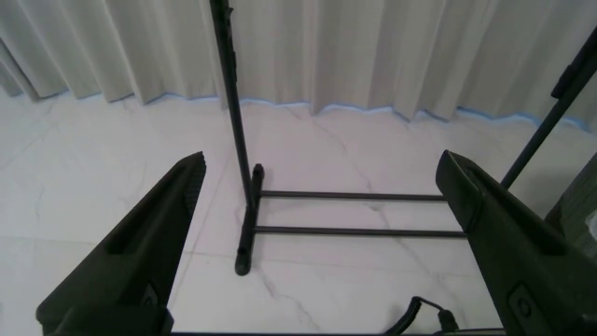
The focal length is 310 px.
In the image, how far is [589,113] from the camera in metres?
1.275

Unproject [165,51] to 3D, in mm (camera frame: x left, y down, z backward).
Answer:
(579, -512, -1310)

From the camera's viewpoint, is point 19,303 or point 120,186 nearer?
point 19,303

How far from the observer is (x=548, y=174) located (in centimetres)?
110.1

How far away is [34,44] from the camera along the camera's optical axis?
4.186ft

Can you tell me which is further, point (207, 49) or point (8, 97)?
point (8, 97)

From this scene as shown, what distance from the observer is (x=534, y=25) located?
1.091 metres

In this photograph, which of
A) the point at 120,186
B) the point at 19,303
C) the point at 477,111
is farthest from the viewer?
the point at 477,111

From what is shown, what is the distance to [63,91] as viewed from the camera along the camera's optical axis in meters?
1.433

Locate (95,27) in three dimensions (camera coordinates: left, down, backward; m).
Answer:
(0.826, -0.576, -1.214)

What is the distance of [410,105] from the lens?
51.24 inches

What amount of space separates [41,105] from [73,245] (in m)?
0.903

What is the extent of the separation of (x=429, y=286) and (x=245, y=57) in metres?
1.099

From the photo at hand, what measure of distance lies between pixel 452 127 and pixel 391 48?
441 mm

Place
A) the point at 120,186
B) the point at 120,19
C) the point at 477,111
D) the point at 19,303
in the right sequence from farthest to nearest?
the point at 477,111, the point at 120,19, the point at 120,186, the point at 19,303

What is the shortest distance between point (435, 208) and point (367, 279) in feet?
1.166

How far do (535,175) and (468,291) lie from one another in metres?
0.613

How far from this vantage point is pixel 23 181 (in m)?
1.038

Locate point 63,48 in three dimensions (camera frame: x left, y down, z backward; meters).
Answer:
(1.006, -0.518, -1.277)

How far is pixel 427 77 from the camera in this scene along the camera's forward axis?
4.058 ft

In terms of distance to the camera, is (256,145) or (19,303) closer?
(19,303)

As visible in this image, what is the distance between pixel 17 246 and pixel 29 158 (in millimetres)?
430

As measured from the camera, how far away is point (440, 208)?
3.189 ft
